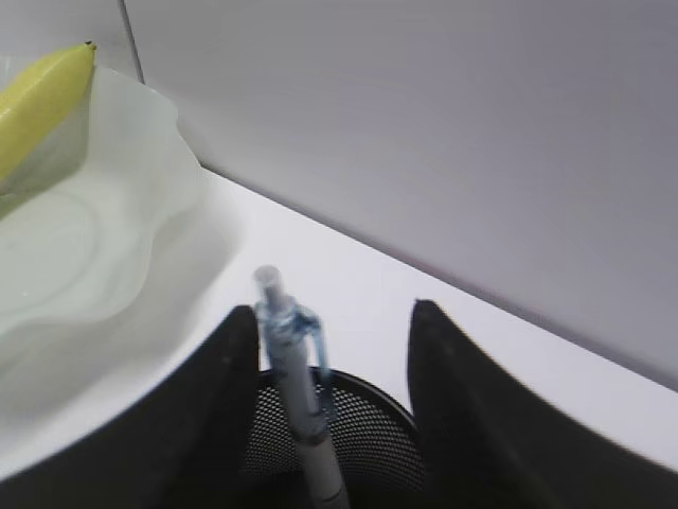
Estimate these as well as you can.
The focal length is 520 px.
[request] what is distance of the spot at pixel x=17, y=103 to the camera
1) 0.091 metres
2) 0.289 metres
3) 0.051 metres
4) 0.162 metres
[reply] 2) 0.289 metres
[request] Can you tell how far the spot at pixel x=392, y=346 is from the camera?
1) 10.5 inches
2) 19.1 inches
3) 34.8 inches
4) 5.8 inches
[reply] 1) 10.5 inches
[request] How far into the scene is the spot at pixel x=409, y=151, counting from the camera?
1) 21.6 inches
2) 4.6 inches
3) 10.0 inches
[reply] 3) 10.0 inches
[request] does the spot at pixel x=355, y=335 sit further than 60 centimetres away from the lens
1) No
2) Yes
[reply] 1) No
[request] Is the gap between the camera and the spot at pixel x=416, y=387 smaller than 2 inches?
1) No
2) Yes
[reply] 1) No
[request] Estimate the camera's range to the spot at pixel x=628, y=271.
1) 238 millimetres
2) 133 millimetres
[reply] 1) 238 millimetres
